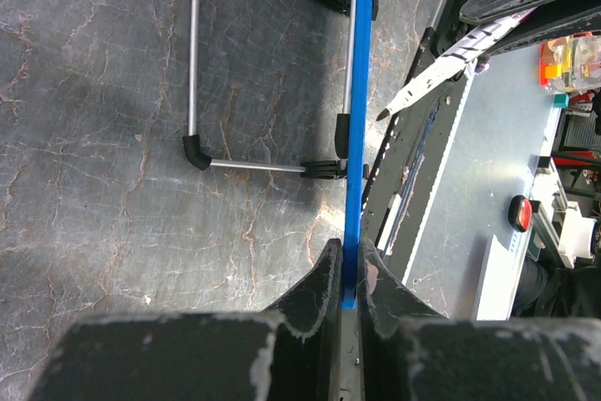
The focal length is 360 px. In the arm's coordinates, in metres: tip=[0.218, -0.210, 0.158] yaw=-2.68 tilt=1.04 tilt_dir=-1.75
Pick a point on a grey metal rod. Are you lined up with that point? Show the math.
Grey metal rod: pixel (222, 163)
Spot straight below the gripper: (196, 211)
Gap right in the picture: about 0.019 m
Gap up in the picture: about 0.033 m
Picture right, in the arm's axes = (cos(yaw), sin(yaw)) = (cos(-2.68), sin(-2.68)) = (-0.895, -0.445)
Picture up, in the arm's axes = (-sin(yaw), cos(yaw)) = (0.445, -0.895)
Move = gap right * picture right + gap up * picture up = 0.019 * (-0.895, -0.445) + 0.033 * (0.445, -0.895) = (-0.002, -0.038) m
Goal = tip + move = (0.218, -0.210) + (-0.002, -0.038) = (0.216, -0.248) m
Distance to move = sqrt((-0.002)^2 + (-0.038)^2) = 0.038 m
Lined up (within 0.02 m)? 0.038 >= 0.02, so no
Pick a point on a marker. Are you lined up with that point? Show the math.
Marker: pixel (487, 33)
Spot straight below the gripper: (196, 211)
Gap right in the picture: about 0.048 m
Gap up in the picture: about 0.087 m
Picture right, in the arm's axes = (cos(yaw), sin(yaw)) = (cos(-2.68), sin(-2.68)) = (-0.895, -0.445)
Picture up, in the arm's axes = (-sin(yaw), cos(yaw)) = (0.445, -0.895)
Move = gap right * picture right + gap up * picture up = 0.048 * (-0.895, -0.445) + 0.087 * (0.445, -0.895) = (-0.004, -0.099) m
Goal = tip + move = (0.218, -0.210) + (-0.004, -0.099) = (0.214, -0.309) m
Distance to move = sqrt((-0.004)^2 + (-0.099)^2) = 0.099 m
Lined up (within 0.02 m)? 0.099 >= 0.02, so no
